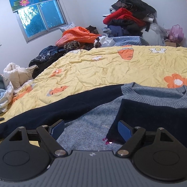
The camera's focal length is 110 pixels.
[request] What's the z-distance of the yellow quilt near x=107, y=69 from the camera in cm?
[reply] That's 43.6 cm.
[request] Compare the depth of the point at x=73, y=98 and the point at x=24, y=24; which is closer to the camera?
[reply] Closer: the point at x=73, y=98
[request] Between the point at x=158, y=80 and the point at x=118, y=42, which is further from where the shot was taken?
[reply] That would be the point at x=118, y=42.
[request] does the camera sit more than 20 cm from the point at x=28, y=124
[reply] Yes.
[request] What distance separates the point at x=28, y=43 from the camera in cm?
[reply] Maybe 169.6 cm.
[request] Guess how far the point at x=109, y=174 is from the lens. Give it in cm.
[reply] About 3.9 cm.
